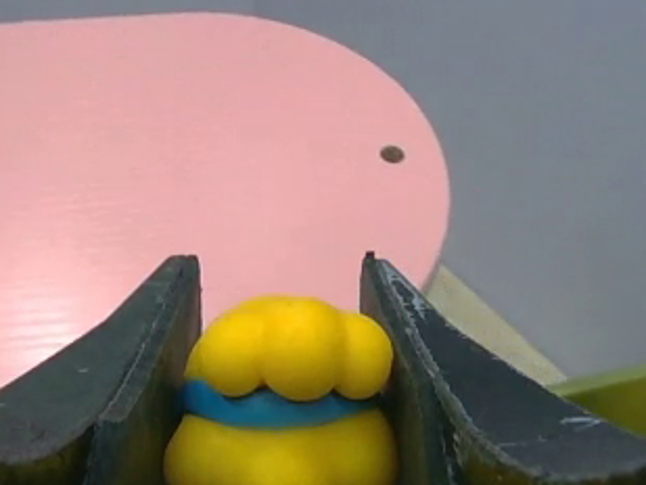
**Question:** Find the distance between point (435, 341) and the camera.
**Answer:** 0.099 meters

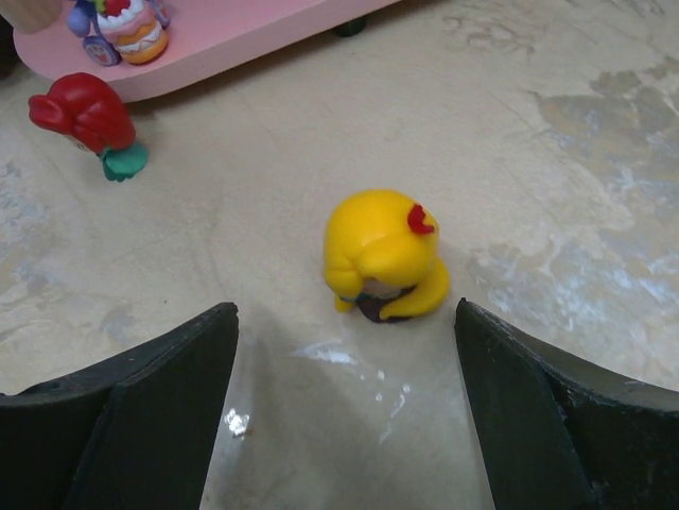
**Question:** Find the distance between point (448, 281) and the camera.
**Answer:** 0.145 meters

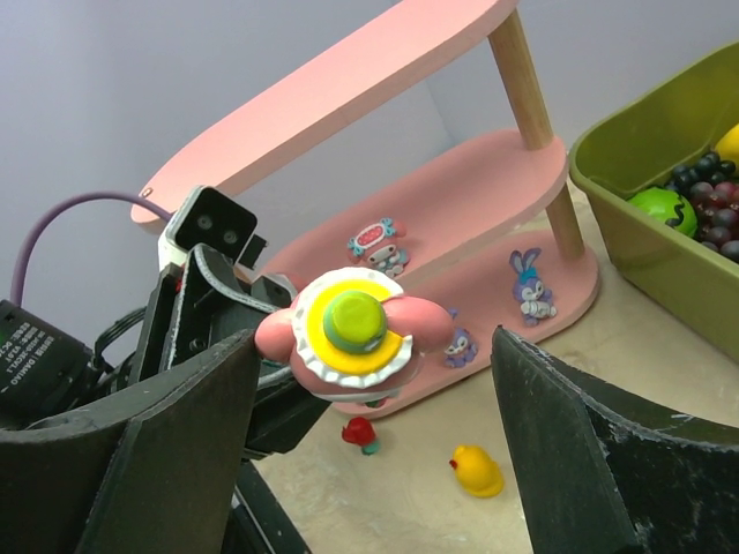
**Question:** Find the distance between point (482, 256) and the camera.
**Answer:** 0.648 meters

